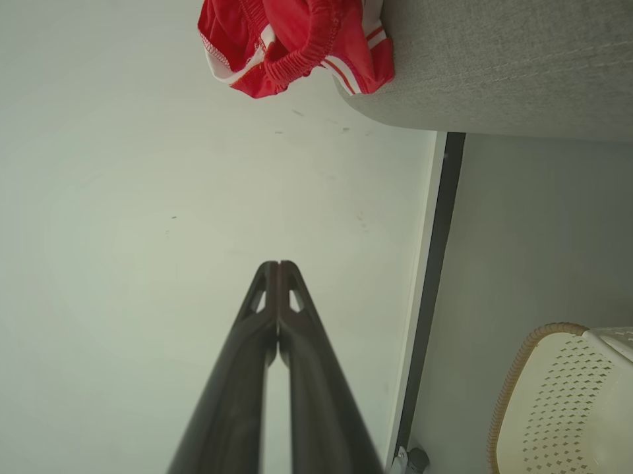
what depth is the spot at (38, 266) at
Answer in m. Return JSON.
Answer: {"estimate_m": 0.595}
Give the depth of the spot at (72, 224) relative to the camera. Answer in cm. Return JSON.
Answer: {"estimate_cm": 58.6}
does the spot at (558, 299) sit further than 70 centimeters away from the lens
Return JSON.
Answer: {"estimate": false}
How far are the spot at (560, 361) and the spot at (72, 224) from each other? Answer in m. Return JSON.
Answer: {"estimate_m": 0.812}
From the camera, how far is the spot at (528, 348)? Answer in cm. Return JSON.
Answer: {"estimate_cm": 38.8}
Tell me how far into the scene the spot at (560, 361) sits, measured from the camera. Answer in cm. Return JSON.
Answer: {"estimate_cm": 39.5}
